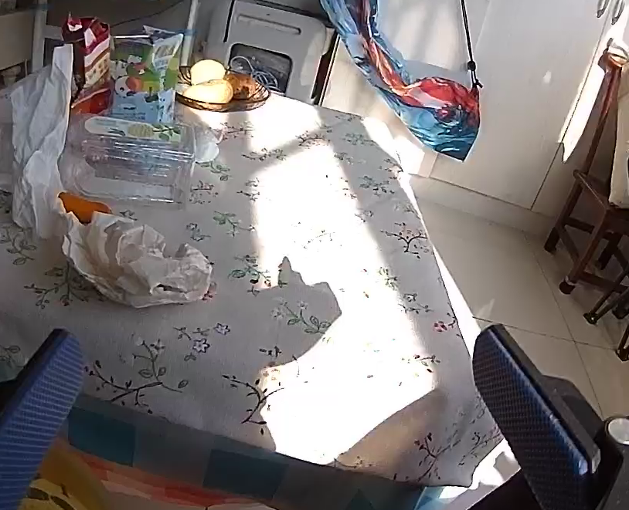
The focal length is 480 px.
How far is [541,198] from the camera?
1.50 metres

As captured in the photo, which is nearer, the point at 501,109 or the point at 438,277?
the point at 438,277

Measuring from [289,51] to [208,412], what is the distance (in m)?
1.25

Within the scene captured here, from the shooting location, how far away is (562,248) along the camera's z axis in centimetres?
151.9

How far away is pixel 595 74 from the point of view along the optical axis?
4.063 ft

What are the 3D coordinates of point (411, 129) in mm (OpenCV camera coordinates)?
(286, -360, 1330)

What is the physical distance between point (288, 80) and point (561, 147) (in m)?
0.92

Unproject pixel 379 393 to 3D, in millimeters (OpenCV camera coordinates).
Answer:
(38, 80, 263)

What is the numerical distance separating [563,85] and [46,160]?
57.35 inches

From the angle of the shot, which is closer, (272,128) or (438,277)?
(438,277)

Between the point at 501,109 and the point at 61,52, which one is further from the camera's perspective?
the point at 501,109

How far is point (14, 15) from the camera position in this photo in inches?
48.95

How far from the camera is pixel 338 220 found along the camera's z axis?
40.7cm

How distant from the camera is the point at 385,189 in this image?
0.48m

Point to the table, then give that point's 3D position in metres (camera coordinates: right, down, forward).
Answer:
(200,363), at (-0.061, 0.060, 0.250)

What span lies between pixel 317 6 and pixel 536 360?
1254 millimetres

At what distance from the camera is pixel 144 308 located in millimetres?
262

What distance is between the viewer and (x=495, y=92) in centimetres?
131.0
